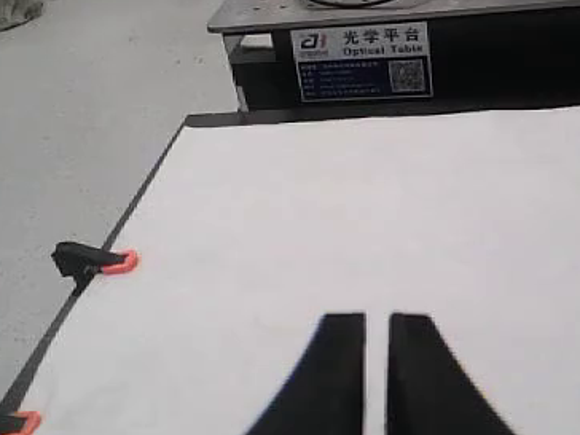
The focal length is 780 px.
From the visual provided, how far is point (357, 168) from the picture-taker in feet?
1.76

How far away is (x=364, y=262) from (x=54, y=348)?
0.570ft

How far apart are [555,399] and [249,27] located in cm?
40.1

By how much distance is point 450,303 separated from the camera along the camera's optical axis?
415 millimetres

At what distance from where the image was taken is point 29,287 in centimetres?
157.8

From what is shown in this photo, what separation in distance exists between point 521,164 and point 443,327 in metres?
0.15

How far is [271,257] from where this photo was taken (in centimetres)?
47.6

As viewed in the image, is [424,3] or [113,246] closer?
[113,246]

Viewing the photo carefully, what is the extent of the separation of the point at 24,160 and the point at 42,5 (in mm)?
1185

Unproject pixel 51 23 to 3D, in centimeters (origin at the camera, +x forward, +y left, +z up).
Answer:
(280.2, 81.9, 67.7)

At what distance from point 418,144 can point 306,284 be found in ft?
0.51

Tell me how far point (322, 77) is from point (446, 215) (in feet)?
0.74

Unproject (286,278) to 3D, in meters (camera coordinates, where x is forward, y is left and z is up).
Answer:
(0.458, 0.002, -0.035)

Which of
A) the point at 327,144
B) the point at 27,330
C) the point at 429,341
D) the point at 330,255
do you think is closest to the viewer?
the point at 429,341

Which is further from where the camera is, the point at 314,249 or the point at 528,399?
the point at 314,249

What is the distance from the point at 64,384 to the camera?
16.73 inches

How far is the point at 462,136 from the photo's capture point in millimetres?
544

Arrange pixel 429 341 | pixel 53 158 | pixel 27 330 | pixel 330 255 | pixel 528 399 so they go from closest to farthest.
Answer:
1. pixel 429 341
2. pixel 528 399
3. pixel 330 255
4. pixel 27 330
5. pixel 53 158

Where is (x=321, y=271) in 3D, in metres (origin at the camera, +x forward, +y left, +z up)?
(0.457, -0.018, -0.031)

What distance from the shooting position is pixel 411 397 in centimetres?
9.1

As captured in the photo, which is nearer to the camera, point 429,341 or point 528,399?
point 429,341

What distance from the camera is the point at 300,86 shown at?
665 millimetres

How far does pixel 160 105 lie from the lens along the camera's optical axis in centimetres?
212.5
